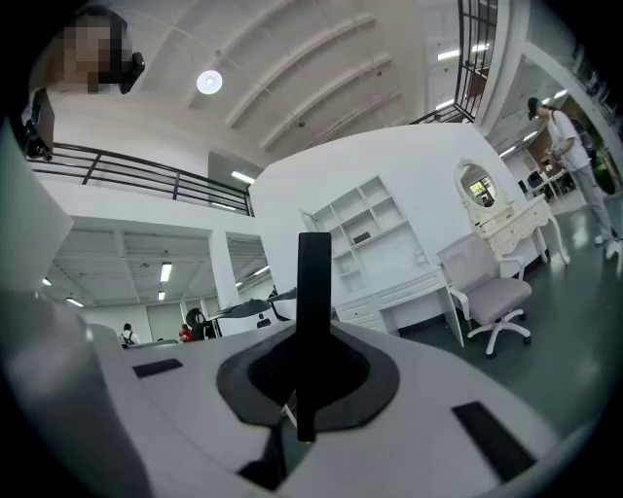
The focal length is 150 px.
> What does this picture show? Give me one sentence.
A fisheye view of a large indoor space with a white desk and shelves, an office chair, a dressing table with a mirror, a railed upper level and a few people, with a dark gripper part in the foreground.
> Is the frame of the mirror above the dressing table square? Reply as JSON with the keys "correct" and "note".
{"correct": false, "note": "The mirror's frame is oval, not square."}
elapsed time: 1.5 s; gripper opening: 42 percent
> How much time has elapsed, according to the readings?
The elapsed time is 1.5 s.
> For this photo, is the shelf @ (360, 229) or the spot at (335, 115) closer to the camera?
the shelf @ (360, 229)
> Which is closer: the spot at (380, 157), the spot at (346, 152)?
the spot at (380, 157)
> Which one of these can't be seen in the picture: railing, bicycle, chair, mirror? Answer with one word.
Bicycle
